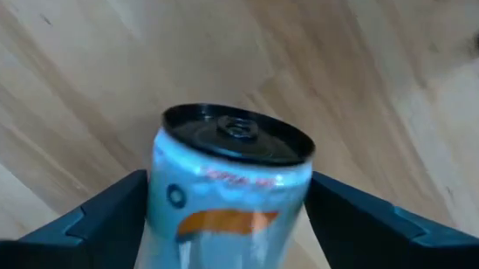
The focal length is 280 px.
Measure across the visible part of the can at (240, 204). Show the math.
True span ≈ 4.6 cm
Opposite edges: (149, 193), (297, 212)
Span in the image = √((297 - 149)² + (212 - 193)²) = 149 px
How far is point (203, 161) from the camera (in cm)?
7.6
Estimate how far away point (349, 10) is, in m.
0.11
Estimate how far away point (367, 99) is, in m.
0.13
